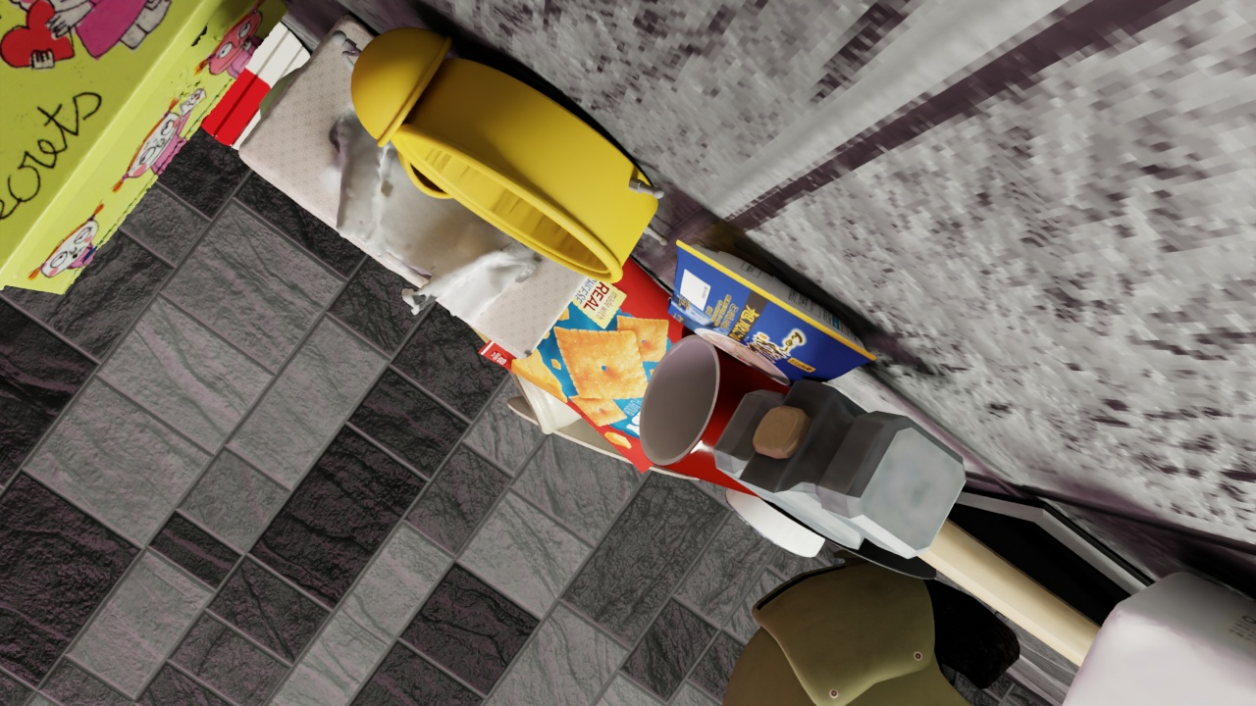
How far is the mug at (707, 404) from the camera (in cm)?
50.3
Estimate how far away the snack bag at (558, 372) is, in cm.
58.1
